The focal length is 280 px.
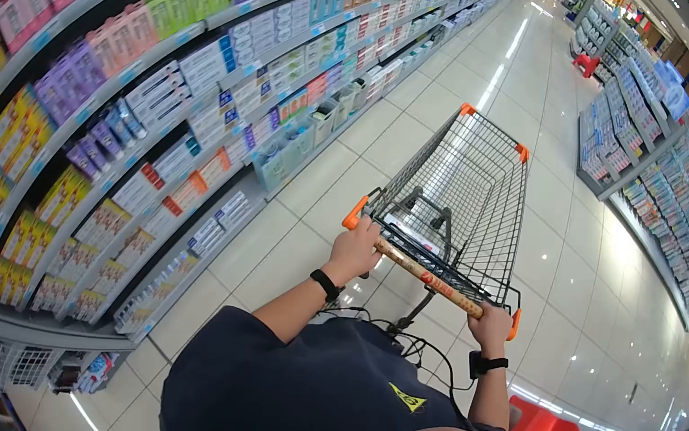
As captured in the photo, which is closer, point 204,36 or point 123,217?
point 204,36

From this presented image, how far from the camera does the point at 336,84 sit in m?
1.50

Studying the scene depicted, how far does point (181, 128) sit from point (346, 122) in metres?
1.15

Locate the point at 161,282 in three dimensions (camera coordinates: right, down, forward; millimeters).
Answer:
(-833, 330, 1048)

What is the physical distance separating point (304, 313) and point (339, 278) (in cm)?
9.4

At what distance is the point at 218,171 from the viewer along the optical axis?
1145 mm

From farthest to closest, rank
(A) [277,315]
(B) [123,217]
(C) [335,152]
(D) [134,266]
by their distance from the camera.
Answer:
(C) [335,152] → (D) [134,266] → (B) [123,217] → (A) [277,315]

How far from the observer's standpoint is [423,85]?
7.832ft

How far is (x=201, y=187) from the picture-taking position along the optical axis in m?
1.11

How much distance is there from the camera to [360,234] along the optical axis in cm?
55.6

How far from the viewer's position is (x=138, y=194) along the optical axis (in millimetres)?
773

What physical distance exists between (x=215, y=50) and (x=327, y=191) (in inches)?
44.42

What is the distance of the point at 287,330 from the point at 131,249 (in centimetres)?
95.3

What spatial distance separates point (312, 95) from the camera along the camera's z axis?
137.1cm

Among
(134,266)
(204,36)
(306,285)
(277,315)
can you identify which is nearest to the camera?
(277,315)

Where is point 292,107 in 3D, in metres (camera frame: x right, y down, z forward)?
(-0.268, -0.541, 1.311)

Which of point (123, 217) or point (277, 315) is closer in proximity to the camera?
point (277, 315)

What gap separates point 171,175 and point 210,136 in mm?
215

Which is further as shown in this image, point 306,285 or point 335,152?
point 335,152

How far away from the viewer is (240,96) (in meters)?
0.95

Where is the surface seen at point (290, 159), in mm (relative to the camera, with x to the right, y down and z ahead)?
(-295, -301, 1459)

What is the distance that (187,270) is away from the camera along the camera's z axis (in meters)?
1.23

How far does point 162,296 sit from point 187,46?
114.4 cm
